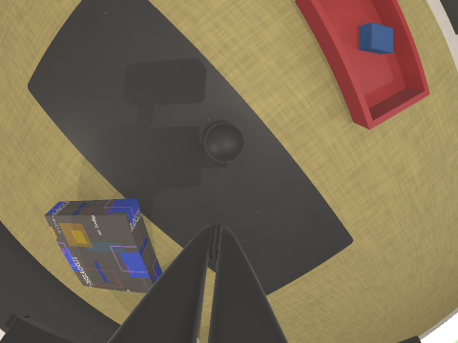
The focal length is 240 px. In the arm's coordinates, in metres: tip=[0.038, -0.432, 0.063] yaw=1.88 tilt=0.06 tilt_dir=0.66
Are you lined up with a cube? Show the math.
Cube: pixel (376, 38)
Spot straight below the gripper: (225, 149)
Error right in the picture ~ 0.160 m
Error up in the picture ~ 0.123 m
Picture right, in the arm's axes = (cos(yaw), sin(yaw)) = (cos(1.88), sin(1.88)) = (-0.304, 0.953)
Picture up, in the arm's axes = (-sin(yaw), cos(yaw)) = (-0.953, -0.304)
Move = error right * picture right + error up * picture up = 0.160 * (-0.304, 0.953) + 0.123 * (-0.953, -0.304) = (-0.166, 0.115) m
New position = tip + move = (0.038, -0.432) + (-0.166, 0.115) = (-0.128, -0.317) m
Distance to move = sqrt((-0.166)**2 + 0.115**2) = 0.202 m
Lined up (within 0.02 m)? 0.202 >= 0.02, so no
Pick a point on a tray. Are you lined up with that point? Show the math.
Tray: pixel (373, 70)
Spot straight below the gripper: (225, 149)
Error right in the picture ~ 0.176 m
Error up in the picture ~ 0.089 m
Picture right, in the arm's axes = (cos(yaw), sin(yaw)) = (cos(1.88), sin(1.88)) = (-0.304, 0.953)
Picture up, in the arm's axes = (-sin(yaw), cos(yaw)) = (-0.953, -0.304)
Move = error right * picture right + error up * picture up = 0.176 * (-0.304, 0.953) + 0.089 * (-0.953, -0.304) = (-0.138, 0.141) m
New position = tip + move = (0.038, -0.432) + (-0.138, 0.141) = (-0.100, -0.291) m
Distance to move = sqrt((-0.138)**2 + 0.141**2) = 0.197 m
Lined up (within 0.02 m)? 0.197 >= 0.02, so no
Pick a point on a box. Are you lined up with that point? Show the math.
Box: pixel (106, 243)
Spot straight below the gripper: (225, 149)
Error right in the picture ~ -0.166 m
Error up in the picture ~ -0.129 m
Picture right, in the arm's axes = (cos(yaw), sin(yaw)) = (cos(1.88), sin(1.88)) = (-0.304, 0.953)
Picture up, in the arm's axes = (-sin(yaw), cos(yaw)) = (-0.953, -0.304)
Move = error right * picture right + error up * picture up = -0.166 * (-0.304, 0.953) + (-0.129) * (-0.953, -0.304) = (0.173, -0.119) m
New position = tip + move = (0.038, -0.432) + (0.173, -0.119) = (0.211, -0.551) m
Distance to move = sqrt(0.173**2 + (-0.119)**2) = 0.210 m
Lined up (within 0.02 m)? 0.210 >= 0.02, so no
